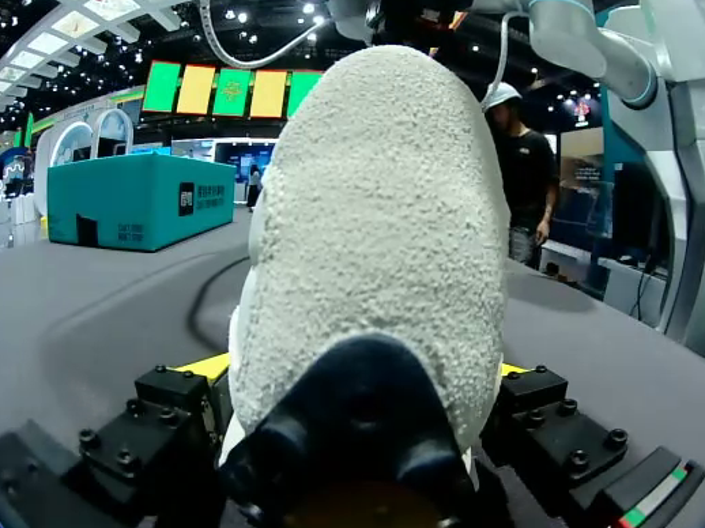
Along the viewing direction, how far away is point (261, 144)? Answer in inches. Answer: Roughly 203.1 in.
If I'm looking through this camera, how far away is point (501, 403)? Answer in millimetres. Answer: It's about 70 mm away.
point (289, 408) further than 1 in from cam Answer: yes
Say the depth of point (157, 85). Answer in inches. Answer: The camera is 154.3 in from point (157, 85).
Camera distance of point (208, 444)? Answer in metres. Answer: I'd say 0.065 m.
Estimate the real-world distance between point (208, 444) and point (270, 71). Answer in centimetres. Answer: About 636.7 cm, straight-line.
